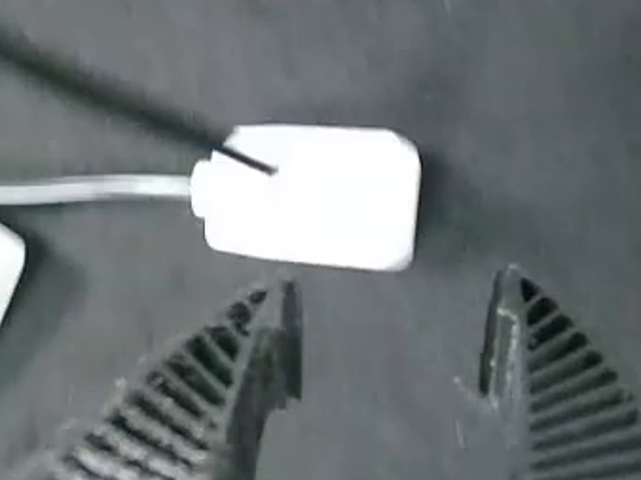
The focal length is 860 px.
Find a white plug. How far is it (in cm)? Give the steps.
Position in the image: (336, 205)
Edge pixels: (190, 183), (417, 203)
Span in pixels = sqrt((417 - 190)^2 + (203 - 183)^2) = 228 px
Physical span: about 5.6 cm
Depth = focal length * physical span / span in pixels = 860 * 5.6 / 228 = 21.1 cm
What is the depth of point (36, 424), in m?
0.234
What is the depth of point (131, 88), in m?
0.234
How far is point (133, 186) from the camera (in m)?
0.229
